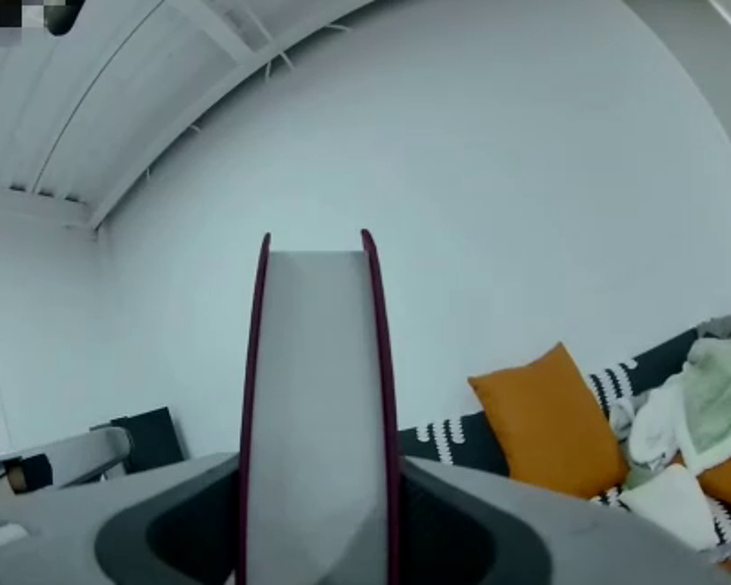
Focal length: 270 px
depth check: the spot at pixel <175, 115> vs the book seen at <315, 398>, which is farther
Tell me briefly. -> The spot at pixel <175, 115> lies farther out.
Roughly how far is the book seen at <315, 398> from the spot at pixel <175, 115> in the actual scene? Tell me briefly. -> 193.3 centimeters
Between the spot at pixel <442, 122> and the spot at pixel <482, 460>, how far is it? Tell me briefly. -> The distance is about 133.1 centimeters.
Let me know the depth of the spot at pixel <68, 360>. Tell me briefly. -> Approximately 116.6 centimeters.
Could you estimate how far the spot at pixel <442, 122> is from the camera? Tell me briefly. -> I'd estimate 108.2 centimeters.
